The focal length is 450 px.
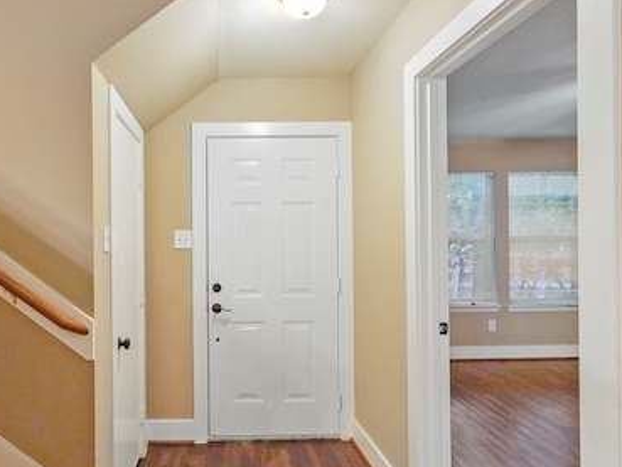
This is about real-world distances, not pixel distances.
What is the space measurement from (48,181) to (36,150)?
0.12m

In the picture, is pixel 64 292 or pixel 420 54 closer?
pixel 64 292

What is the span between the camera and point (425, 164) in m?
2.03

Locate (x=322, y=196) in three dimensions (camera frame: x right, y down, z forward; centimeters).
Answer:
(4, -23, 292)

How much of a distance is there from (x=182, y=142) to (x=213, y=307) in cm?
105

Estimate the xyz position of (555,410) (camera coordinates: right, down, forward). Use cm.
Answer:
(176, 133, 378)

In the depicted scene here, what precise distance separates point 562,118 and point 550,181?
0.98m

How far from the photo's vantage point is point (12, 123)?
1.51 meters

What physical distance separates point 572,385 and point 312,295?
2819 millimetres

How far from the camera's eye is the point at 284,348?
2.86m

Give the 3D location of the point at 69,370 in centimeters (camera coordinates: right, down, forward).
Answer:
(-90, 51, 152)

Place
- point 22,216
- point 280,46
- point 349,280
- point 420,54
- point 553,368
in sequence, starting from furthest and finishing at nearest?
point 553,368 > point 349,280 > point 280,46 > point 420,54 > point 22,216

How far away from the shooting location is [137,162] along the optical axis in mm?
2458

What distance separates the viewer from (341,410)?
2.90 metres

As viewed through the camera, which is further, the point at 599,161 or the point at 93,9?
the point at 93,9

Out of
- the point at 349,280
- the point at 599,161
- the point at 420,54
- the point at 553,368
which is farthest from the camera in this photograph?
the point at 553,368

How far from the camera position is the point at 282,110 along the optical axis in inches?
114

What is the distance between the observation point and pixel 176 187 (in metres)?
2.73

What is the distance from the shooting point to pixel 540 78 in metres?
3.46

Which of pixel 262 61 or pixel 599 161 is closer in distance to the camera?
pixel 599 161

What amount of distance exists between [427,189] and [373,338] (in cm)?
97

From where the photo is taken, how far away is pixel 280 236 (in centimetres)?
287

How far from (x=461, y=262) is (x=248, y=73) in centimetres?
340
